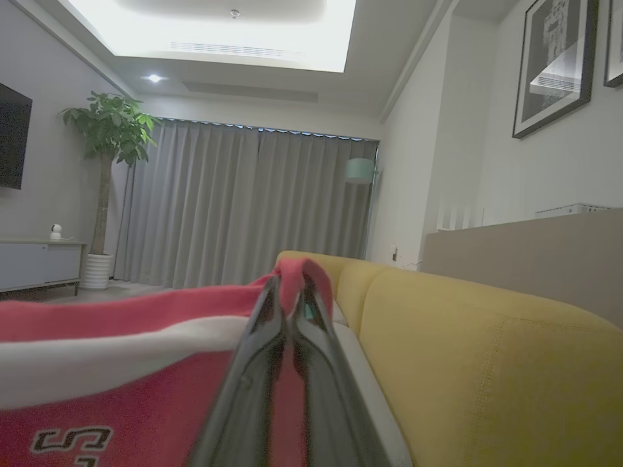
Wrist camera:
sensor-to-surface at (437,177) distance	191 centimetres
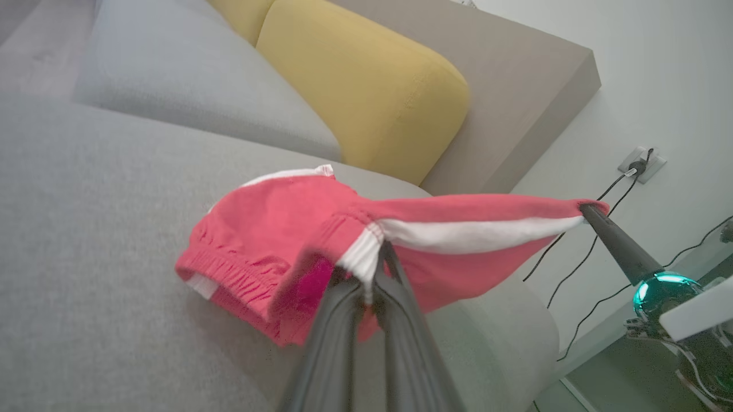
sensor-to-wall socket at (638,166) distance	80 centimetres
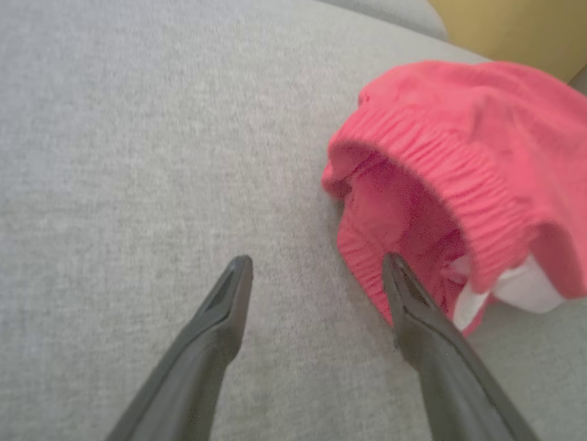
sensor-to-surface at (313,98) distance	20 centimetres
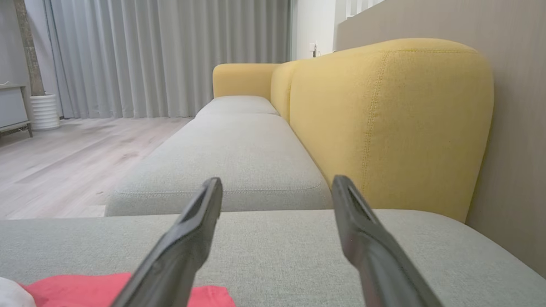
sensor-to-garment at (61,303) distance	21 centimetres
